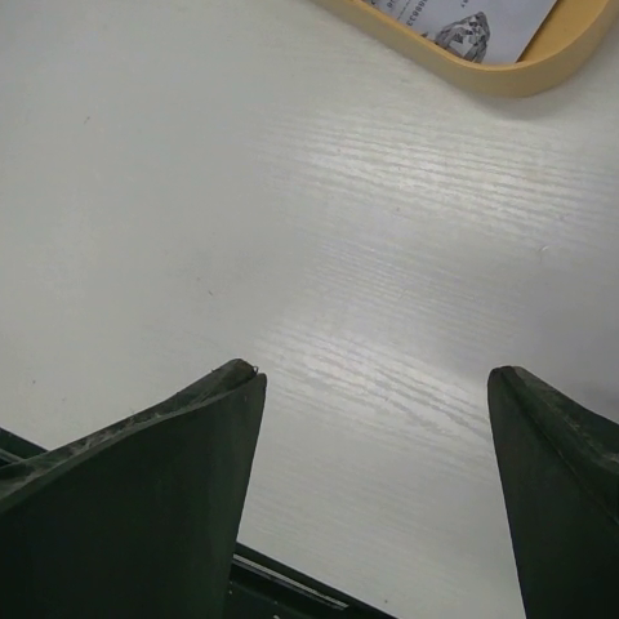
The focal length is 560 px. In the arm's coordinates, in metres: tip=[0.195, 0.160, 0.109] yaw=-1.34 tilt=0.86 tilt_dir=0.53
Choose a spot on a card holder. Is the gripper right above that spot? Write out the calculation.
Card holder: pixel (562, 54)
Spot straight below the gripper: (451, 335)
Gap right in the image ≈ 0.045 m
Gap up in the image ≈ 0.104 m
Image right, in the arm's axes = (cos(yaw), sin(yaw)) = (cos(-1.34), sin(-1.34)) = (0.229, -0.973)
Image up, in the arm's axes = (-sin(yaw), cos(yaw)) = (0.973, 0.229)
Move = gap right · image right + gap up · image up = 0.045 · (0.229, -0.973) + 0.104 · (0.973, 0.229) = (0.111, -0.020) m
Goal = tip + move = (0.195, 0.160) + (0.111, -0.020) = (0.306, 0.140) m
Distance to move = √(0.111² + (-0.020)²) = 0.113 m
Lined up (within 0.02 m)? 0.113 ≥ 0.02, so no
